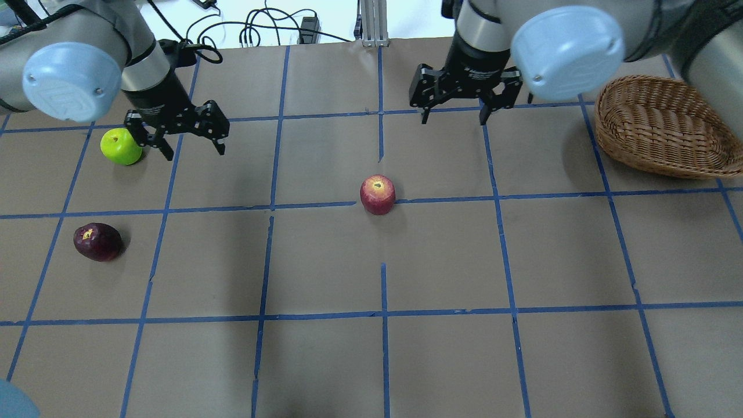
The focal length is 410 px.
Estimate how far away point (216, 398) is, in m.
0.741
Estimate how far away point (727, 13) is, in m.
0.301
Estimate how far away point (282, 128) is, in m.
0.984
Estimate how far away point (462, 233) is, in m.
0.843
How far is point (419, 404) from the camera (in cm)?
71.5
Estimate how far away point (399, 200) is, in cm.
87.4
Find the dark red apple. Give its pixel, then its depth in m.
(100, 242), 0.806 m
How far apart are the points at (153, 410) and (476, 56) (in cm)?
80.1
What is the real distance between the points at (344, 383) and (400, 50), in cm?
80.6
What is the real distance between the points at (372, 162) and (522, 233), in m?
0.357
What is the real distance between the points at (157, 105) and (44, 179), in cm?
61.7
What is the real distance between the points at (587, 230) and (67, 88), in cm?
87.3
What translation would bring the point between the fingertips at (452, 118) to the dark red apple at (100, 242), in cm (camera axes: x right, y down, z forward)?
-66.6, 20.8, 16.9
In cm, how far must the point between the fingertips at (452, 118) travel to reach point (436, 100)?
7.7
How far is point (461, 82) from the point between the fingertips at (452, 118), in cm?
12.7
